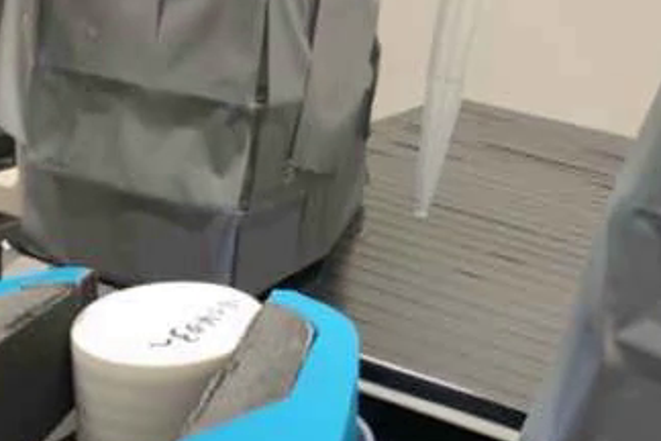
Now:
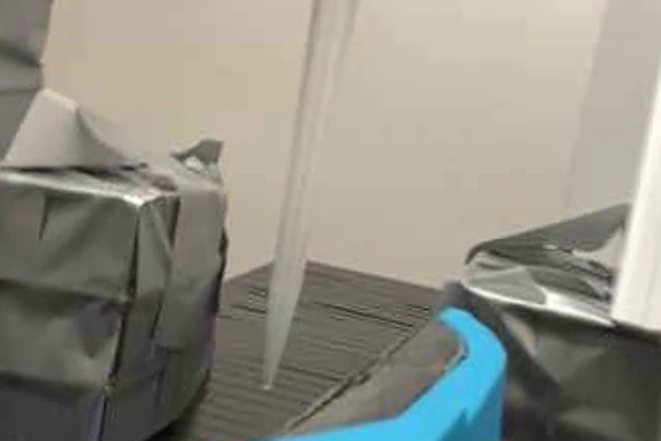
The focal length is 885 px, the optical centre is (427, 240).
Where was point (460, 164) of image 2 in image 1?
out of view
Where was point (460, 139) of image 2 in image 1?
out of view
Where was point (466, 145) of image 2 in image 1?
out of view
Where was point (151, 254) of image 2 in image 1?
[285, 52]
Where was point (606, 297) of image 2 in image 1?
out of view
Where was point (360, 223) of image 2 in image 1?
[529, 59]
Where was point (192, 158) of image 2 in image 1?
out of view
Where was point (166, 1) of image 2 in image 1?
out of view
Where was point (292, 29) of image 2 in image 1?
out of view
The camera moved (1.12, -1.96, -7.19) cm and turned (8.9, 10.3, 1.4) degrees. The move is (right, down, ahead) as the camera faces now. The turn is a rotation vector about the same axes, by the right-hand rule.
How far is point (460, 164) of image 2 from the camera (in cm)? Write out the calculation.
Same point in image 1: out of view, so can't triangulate
Depth ≈ 85.5 cm
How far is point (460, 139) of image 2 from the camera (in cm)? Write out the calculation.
Same point in image 1: out of view, so can't triangulate
Depth ≈ 85.3 cm
